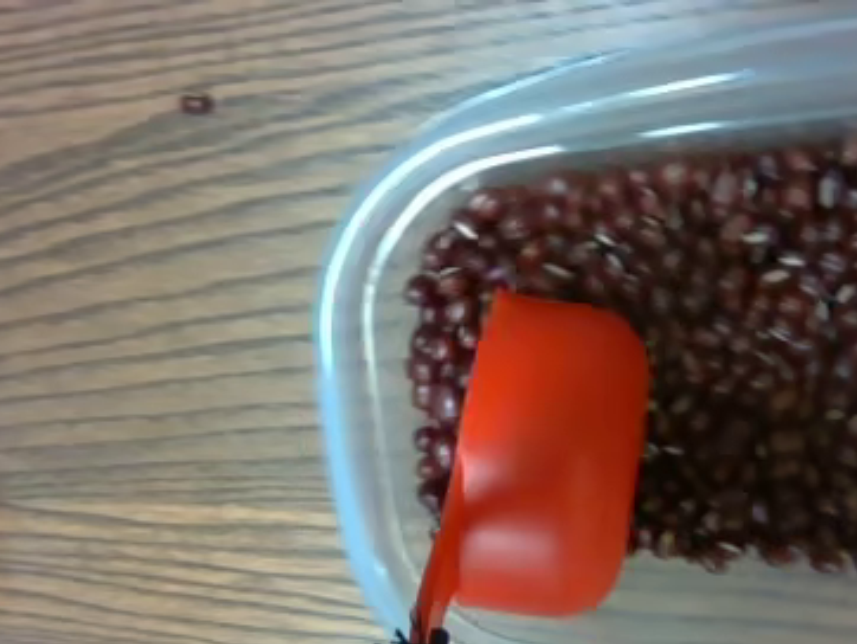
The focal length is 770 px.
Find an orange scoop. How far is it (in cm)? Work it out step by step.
Position in the image: (531, 536)
Edges: (512, 612), (586, 306)
Size in the image = √((586 - 512)² + (612 - 306)²) = 315 px
Actual size ≈ 6.2 cm
Depth = focal length × actual size / size in the image = 770 × 6.2 / 315 = 15.2 cm
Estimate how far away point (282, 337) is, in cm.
22.1
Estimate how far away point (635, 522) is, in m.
0.180
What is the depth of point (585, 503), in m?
0.142
